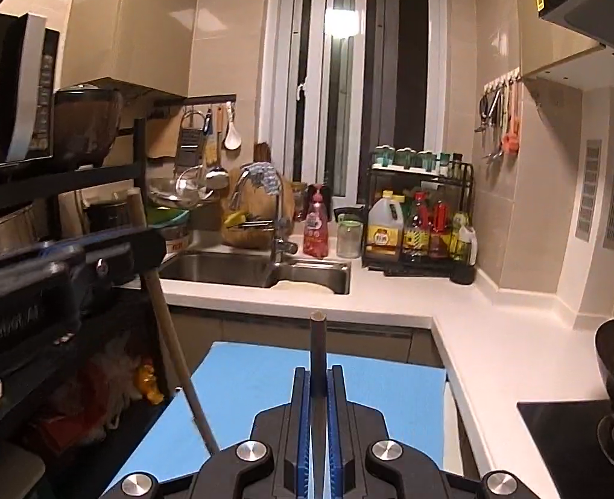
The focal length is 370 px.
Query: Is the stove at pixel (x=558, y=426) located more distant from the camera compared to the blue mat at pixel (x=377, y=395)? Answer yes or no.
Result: no
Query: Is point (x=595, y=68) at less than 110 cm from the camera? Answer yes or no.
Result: yes
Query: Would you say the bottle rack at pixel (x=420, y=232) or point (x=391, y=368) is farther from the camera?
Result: bottle rack at pixel (x=420, y=232)
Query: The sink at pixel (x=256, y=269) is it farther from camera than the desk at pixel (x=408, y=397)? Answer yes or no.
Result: yes
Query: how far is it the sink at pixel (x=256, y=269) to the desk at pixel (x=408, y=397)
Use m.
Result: 0.848
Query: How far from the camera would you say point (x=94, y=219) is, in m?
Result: 1.020
